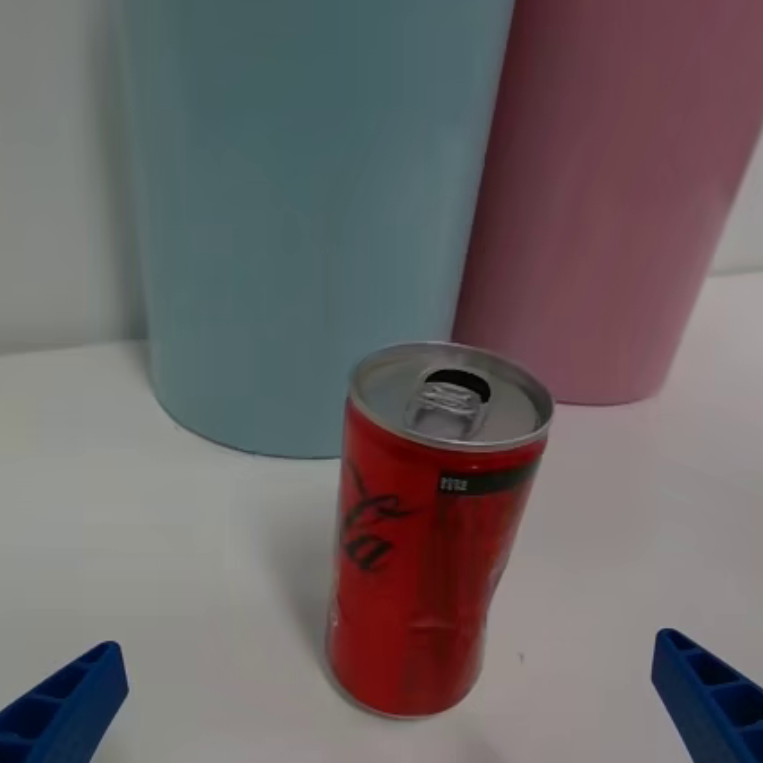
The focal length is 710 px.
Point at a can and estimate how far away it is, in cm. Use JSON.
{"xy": [431, 528], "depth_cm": 16.7}
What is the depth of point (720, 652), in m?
0.244
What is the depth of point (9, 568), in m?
0.247
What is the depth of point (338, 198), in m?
0.259
